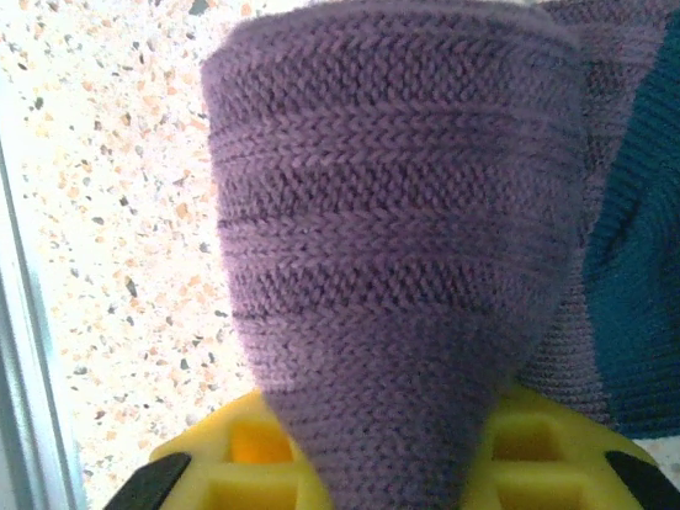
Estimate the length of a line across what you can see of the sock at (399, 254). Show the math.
Actual size: about 4.8 cm
Opposite edges: (225, 264), (573, 245)
Size in pixels = sqrt((573 - 225)^2 + (264 - 245)^2) = 349 px
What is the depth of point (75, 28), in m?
0.119
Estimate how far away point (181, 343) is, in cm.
12.6
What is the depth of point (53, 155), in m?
0.127
